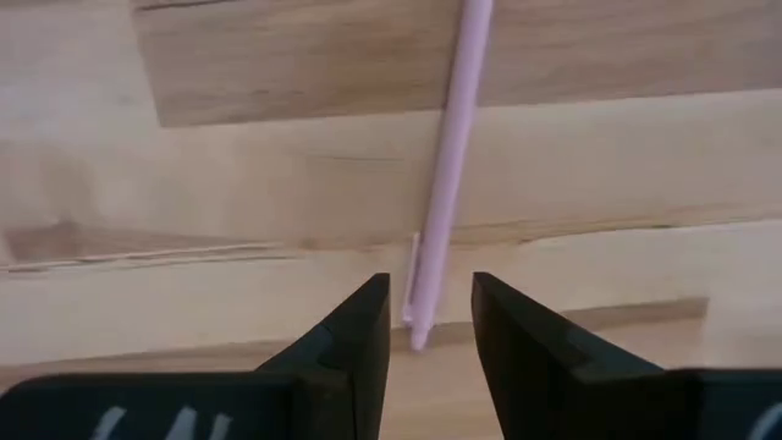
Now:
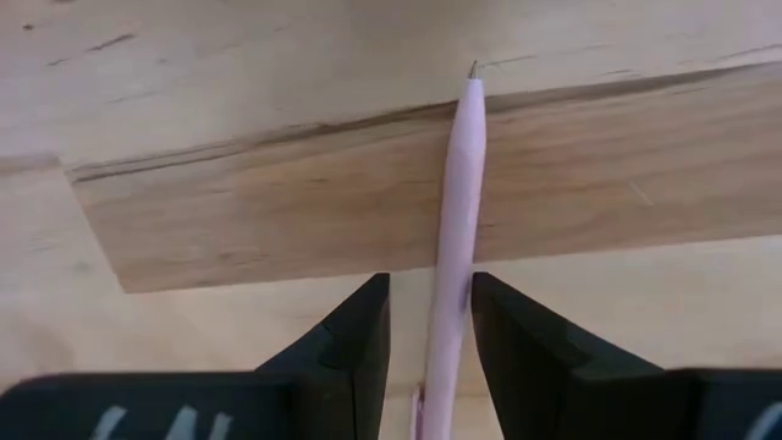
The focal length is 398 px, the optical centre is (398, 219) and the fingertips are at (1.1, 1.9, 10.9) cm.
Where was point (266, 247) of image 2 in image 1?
[296, 85]
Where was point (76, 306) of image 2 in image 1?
[111, 141]
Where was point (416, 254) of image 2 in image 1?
[427, 95]
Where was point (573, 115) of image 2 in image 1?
out of view
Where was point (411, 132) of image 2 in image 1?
out of view
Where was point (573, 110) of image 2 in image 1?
out of view
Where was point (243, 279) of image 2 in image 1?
[272, 115]
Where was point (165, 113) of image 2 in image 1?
out of view
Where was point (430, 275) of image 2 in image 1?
[437, 117]
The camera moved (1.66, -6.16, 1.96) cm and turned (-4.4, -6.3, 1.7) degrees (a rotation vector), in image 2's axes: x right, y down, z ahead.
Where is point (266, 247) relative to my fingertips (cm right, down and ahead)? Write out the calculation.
Same point in image 1: (296, 85)
Lens distortion: small
With the camera's turn undone = (296, 85) rotated by (4.4, 6.3, -1.7) degrees = (335, 56)
Disparity in y = 56 − 247 = -191 px
Pixels from centre = 56 − 219 = -163 px
Depth = (focal length × move down − pixels from centre × move ahead) / disparity = (398 × (-6.16) − (-163) × 1.96) / (-191) = (-2451.68 − (-319.48)) / (-191) = -2132.2 / (-191) = 11.2 cm
Right of the camera = (x − centre x) × depth / focal length = (266 − 398) × 11.2 / 398 = -3.7 cm
Down from the camera = (y − centre y) × depth / focal length = (247 − 219) × 11.2 / 398 = 0.8 cm
Offset = (right, down, depth) − fingertips = (-3.7, 0.8, 11.2) − (1.1, 1.9, 10.9) = (-4.8, -1.1, 0.3) cm
Would closing now pinch that exact spot? maybe
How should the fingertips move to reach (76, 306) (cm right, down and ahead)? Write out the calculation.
Same point in image 1: (111, 141)
Lens distortion: small
With the camera's turn undone = (111, 141) rotated by (4.4, 6.3, -1.7) degrees = (166, 123)
Disparity in y = 123 − 306 = -183 px
Pixels from centre = 123 − 219 = -96 px
Depth = (focal length × move down − pixels from centre × move ahead) / disparity = (398 × (-6.16) − (-96) × 1.96) / (-183) = (-2451.68 − (-188.16)) / (-183) = -2263.52 / (-183) = 12.4 cm
Right of the camera ≈ -10.2 cm
Down from the camera ≈ 2.7 cm
Offset = (right, down, depth) − fingertips = (-10.2, 2.7, 12.4) − (1.1, 1.9, 10.9) = (-11.3, 0.8, 1.5) cm
Would closing now pinch that exact spot? no
